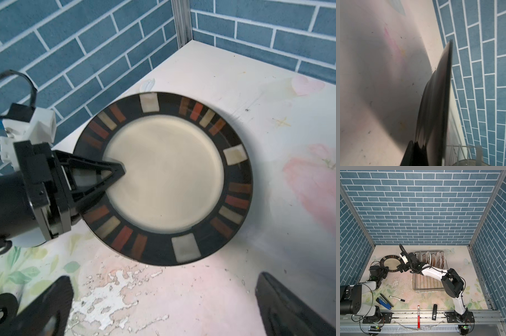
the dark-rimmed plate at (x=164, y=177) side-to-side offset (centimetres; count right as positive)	0.7
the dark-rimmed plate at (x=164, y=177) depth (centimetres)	25.1
